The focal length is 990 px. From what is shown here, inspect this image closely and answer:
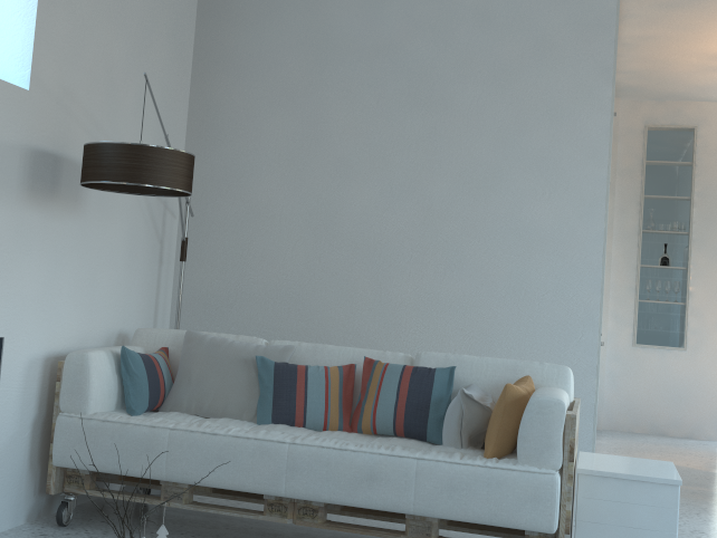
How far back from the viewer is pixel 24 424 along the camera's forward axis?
165 inches

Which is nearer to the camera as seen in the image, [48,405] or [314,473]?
[314,473]

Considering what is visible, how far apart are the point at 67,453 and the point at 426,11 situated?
315 cm

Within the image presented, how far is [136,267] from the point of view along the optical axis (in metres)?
5.11

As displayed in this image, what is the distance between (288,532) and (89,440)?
998 millimetres

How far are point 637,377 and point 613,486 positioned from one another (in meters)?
6.11

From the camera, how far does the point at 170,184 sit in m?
4.01

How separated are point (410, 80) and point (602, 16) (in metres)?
1.11

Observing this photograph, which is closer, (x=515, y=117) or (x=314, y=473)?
(x=314, y=473)

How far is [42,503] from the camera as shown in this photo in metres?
4.39

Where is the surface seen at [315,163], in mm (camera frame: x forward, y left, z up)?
(5770, 252, 618)

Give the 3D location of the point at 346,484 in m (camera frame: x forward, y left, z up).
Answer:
(3.90, 0.05, -0.84)

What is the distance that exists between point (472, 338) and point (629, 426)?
4758 mm

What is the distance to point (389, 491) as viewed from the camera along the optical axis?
3.86m

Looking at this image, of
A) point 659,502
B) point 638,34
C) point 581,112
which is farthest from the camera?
point 638,34

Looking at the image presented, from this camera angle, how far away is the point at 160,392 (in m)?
4.55

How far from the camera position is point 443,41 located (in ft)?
18.5

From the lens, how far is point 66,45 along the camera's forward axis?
428 centimetres

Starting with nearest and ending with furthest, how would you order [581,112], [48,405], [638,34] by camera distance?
1. [48,405]
2. [581,112]
3. [638,34]

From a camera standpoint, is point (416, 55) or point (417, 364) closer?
point (417, 364)

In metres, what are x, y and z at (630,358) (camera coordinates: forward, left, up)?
(9.72, -2.62, -0.86)

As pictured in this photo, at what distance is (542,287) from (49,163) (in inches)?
106

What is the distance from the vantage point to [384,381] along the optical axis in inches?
173
